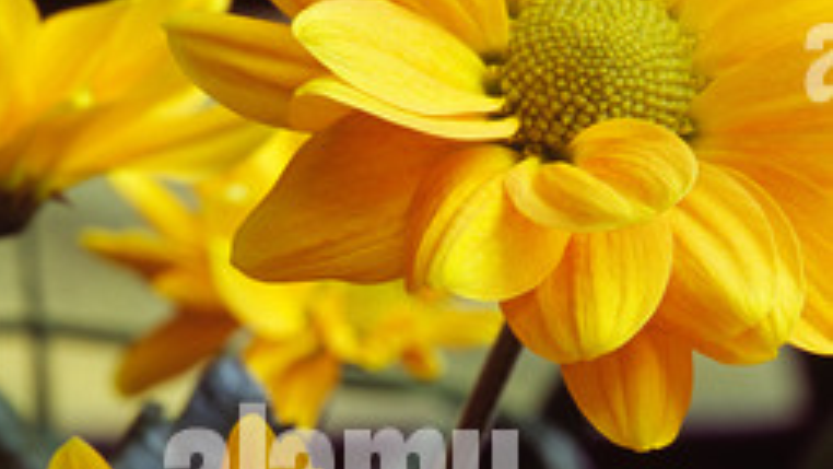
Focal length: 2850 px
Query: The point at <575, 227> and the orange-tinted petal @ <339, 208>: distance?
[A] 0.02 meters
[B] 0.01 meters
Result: A
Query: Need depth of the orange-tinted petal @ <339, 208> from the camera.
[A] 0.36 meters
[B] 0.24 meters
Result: B
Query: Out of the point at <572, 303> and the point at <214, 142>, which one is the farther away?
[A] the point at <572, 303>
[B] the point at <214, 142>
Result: B
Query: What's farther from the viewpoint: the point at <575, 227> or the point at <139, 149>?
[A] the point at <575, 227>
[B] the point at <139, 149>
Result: B
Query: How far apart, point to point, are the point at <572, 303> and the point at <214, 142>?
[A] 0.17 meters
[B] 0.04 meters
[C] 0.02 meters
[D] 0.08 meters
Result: D
